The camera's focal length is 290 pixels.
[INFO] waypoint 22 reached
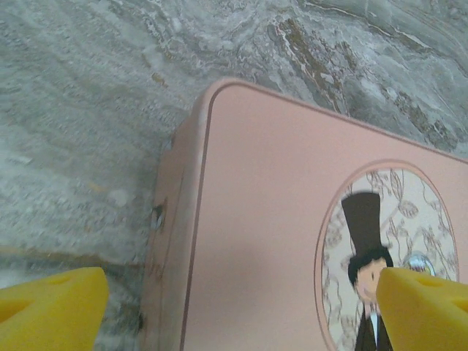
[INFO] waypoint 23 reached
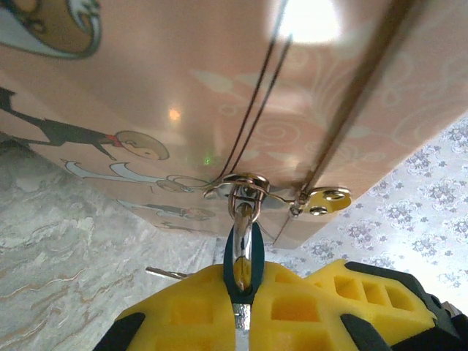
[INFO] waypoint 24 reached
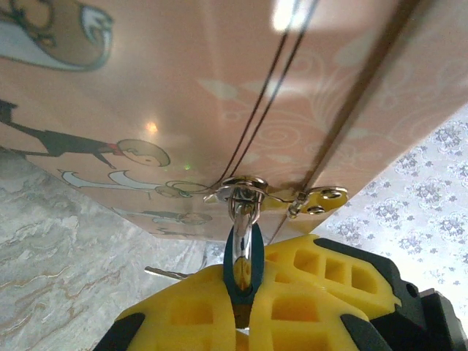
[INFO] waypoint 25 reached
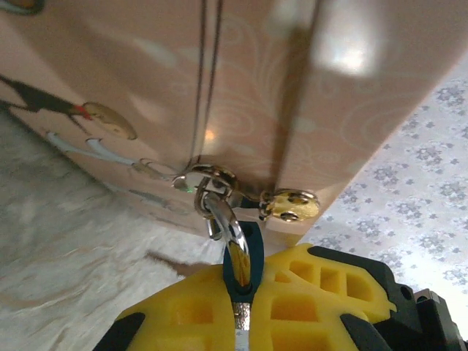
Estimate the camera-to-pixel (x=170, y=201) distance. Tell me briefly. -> Pixel (x=170, y=201) sits about 115 mm away.
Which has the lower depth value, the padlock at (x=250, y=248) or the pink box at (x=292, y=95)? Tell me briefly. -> That would be the pink box.
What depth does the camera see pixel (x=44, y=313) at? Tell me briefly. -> Roughly 113 mm.
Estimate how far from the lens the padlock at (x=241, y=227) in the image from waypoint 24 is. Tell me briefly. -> Estimated at 78 mm.
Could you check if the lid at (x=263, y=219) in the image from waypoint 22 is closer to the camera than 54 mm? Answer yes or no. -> No
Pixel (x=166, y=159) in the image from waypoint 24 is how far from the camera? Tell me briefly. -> Looks like 70 mm.
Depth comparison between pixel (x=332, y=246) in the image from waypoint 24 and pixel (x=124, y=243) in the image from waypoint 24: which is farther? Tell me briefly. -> The farther one is pixel (x=124, y=243) in the image from waypoint 24.
